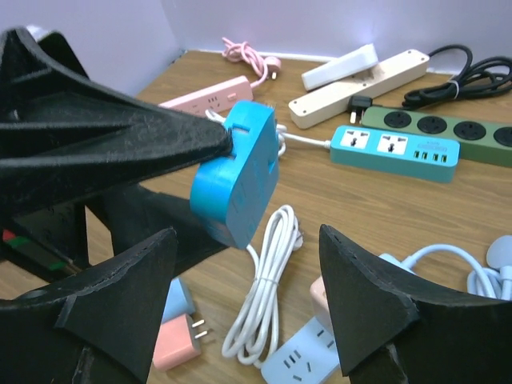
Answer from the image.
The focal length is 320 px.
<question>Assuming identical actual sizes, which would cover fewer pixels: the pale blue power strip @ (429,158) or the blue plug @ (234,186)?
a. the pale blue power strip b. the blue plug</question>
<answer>a</answer>
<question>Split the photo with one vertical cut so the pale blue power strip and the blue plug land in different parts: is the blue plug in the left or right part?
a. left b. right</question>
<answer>a</answer>
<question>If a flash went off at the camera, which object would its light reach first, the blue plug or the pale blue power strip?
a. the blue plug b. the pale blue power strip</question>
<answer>a</answer>
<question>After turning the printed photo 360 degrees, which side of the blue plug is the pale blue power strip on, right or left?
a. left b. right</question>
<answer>b</answer>
